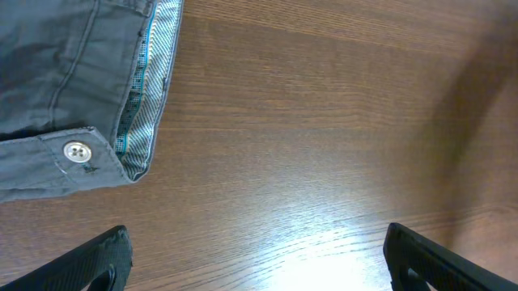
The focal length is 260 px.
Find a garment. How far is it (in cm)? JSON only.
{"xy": [89, 48], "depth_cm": 18.3}
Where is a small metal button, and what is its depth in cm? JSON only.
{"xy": [76, 149], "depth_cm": 16.0}
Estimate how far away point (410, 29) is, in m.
0.358
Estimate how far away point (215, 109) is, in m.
0.255
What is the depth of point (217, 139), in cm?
25.7
